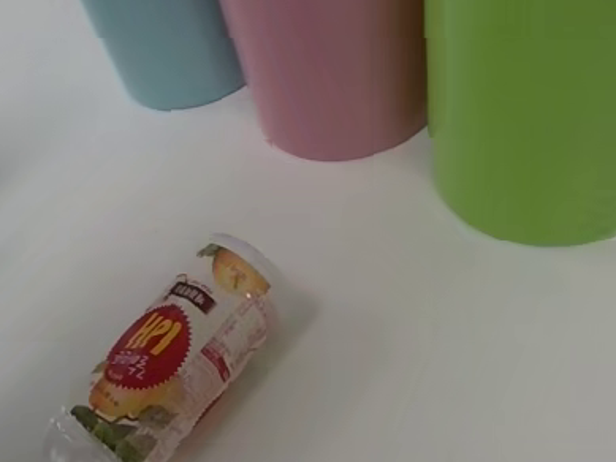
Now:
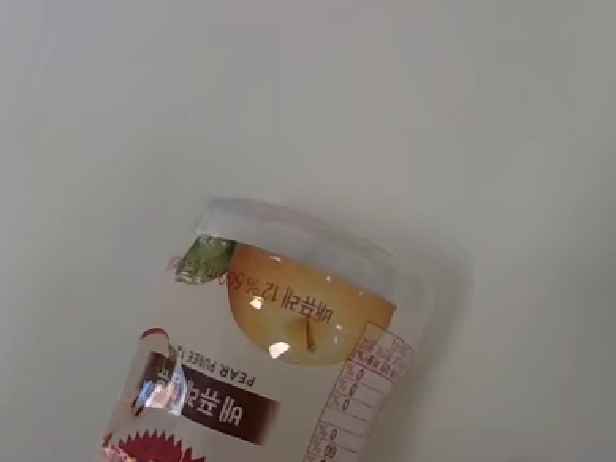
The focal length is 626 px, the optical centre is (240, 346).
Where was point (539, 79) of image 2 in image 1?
[374, 239]
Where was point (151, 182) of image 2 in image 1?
[198, 240]
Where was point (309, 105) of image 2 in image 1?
[279, 226]
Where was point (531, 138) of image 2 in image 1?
[363, 261]
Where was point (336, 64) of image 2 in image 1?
[297, 212]
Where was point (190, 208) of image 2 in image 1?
hidden
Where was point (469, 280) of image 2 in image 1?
[320, 309]
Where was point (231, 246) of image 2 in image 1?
[220, 247]
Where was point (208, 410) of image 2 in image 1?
[192, 296]
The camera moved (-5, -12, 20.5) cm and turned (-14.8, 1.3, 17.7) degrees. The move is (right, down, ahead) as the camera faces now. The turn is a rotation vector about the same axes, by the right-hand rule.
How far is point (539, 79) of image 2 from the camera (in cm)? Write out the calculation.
Same point in image 1: (374, 239)
Lens distortion: small
Without the rotation = (374, 239) rotated by (14.8, -1.3, -17.7) degrees = (302, 26)
Parallax in x = 302 − 539 = -237 px
Pixels from centre = 302 − 240 = 62 px
Depth = (focal length × move right − pixels from centre × move ahead) ÷ parallax = (626 × (-5) − 62 × 20.5) ÷ (-237) = (-3130 − 1271) ÷ (-237) = -4401 ÷ (-237) = 18.6 cm
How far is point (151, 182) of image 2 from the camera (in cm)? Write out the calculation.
Same point in image 1: (198, 240)
Lens distortion: small
Without the rotation = (198, 240) rotated by (14.8, -1.3, -17.7) degrees = (121, 87)
Parallax in y = 87 − 182 = -95 px
Pixels from centre = 87 − 346 = -259 px
Depth = (focal length × move down − pixels from centre × move ahead) ÷ parallax = (626 × (-12) − (-259) × 20.5) ÷ (-95) = (-7512 − (-5309.5)) ÷ (-95) = -2202.5 ÷ (-95) = 23.2 cm
